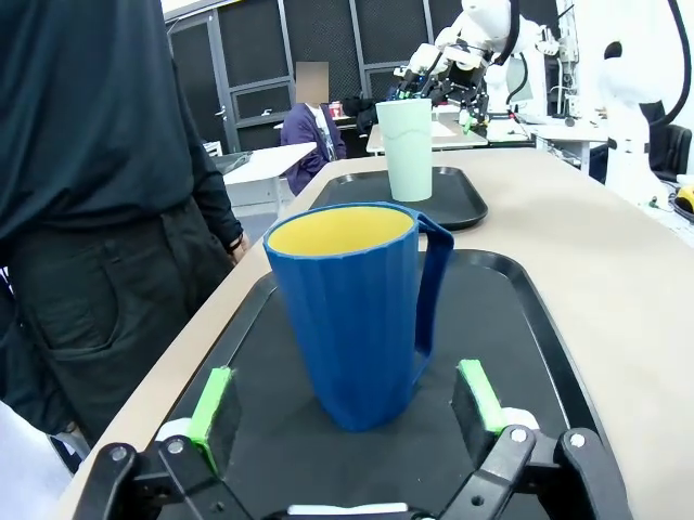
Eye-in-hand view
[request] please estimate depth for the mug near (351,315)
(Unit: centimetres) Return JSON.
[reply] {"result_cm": 17.5}
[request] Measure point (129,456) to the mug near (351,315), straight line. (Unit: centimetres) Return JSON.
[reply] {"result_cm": 11.2}
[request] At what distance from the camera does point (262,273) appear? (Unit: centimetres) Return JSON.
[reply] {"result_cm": 43.3}
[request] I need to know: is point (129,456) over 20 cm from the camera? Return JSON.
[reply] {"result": false}
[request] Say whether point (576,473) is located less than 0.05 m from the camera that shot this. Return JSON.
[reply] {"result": false}
